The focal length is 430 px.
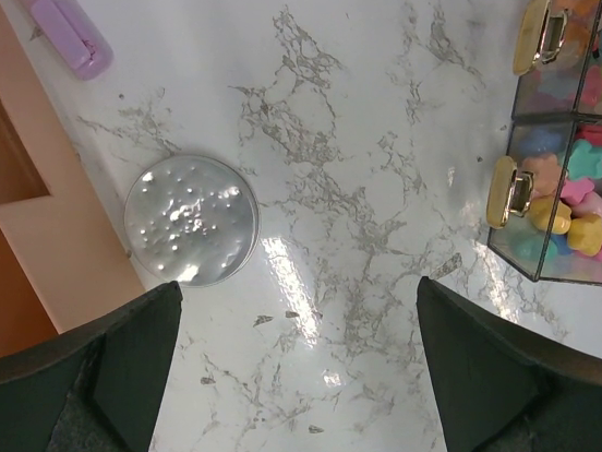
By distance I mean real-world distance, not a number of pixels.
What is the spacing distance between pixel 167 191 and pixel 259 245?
67 millimetres

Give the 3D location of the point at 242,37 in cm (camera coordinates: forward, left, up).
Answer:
(25.8, 3.5, 11.2)

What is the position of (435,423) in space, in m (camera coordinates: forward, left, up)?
(0.298, -0.096, -0.140)

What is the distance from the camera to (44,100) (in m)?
0.264

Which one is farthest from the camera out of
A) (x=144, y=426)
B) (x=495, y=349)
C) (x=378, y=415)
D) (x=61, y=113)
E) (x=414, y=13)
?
(x=378, y=415)

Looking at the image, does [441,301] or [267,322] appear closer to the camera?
[441,301]

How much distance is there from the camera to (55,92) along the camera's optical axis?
27.0cm

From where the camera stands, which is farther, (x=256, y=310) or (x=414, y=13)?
(x=256, y=310)

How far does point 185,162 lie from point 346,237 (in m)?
0.111

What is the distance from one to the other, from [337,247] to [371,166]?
5.6cm

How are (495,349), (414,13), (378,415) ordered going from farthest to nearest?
(378,415) > (414,13) > (495,349)

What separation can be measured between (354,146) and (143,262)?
0.504 ft

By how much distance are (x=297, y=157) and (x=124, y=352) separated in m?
0.187

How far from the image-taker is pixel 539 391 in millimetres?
72

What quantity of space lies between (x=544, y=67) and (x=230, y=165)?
0.608 ft

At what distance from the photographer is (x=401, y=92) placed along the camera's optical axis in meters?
0.259

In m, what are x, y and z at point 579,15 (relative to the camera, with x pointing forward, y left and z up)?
(0.203, -0.132, 0.099)

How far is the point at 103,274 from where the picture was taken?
0.828 ft

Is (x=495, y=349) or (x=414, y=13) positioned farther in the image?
(x=414, y=13)

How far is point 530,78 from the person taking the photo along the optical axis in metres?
0.240

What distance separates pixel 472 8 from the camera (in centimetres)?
24.8

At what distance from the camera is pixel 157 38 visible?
0.855ft

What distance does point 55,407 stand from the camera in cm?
7.3
